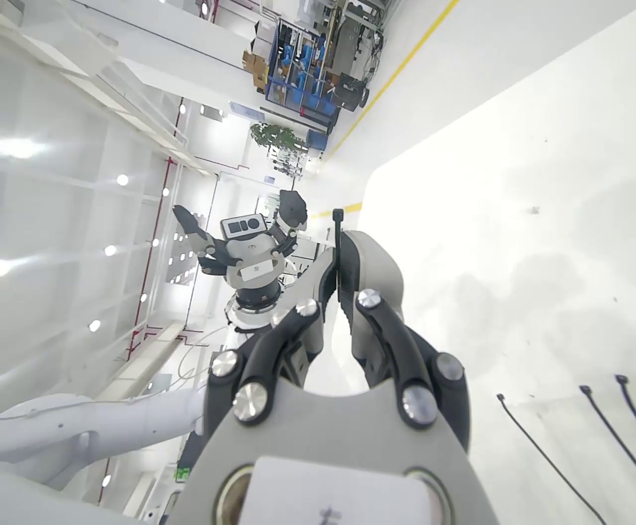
Query: Is the spot at (534, 318) less than 10 centimeters away from where the picture was taken? Yes or no?
Result: No
Query: So how far away from us is the spot at (537, 380) in this picture? In cm, please. Round it.
Result: 20 centimeters
Query: Give me the difference in range between the spot at (125, 20) and the spot at (318, 334), the first being farther. In cm, please. Round it.
Result: 351 centimeters
Query: Depth estimate for the spot at (524, 475), please. In cm, please. Round it.
Result: 20 centimeters
Query: Find the depth of the spot at (100, 429). In cm, please. Round it.
Result: 41 centimeters
